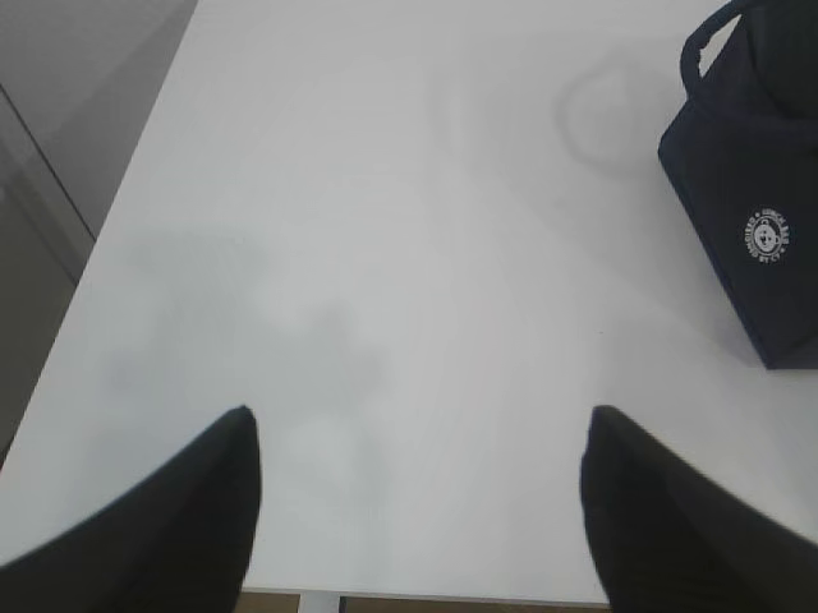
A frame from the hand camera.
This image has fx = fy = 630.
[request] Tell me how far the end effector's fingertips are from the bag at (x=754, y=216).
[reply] 11.8 inches
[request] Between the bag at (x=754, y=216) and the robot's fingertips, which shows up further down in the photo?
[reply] the robot's fingertips
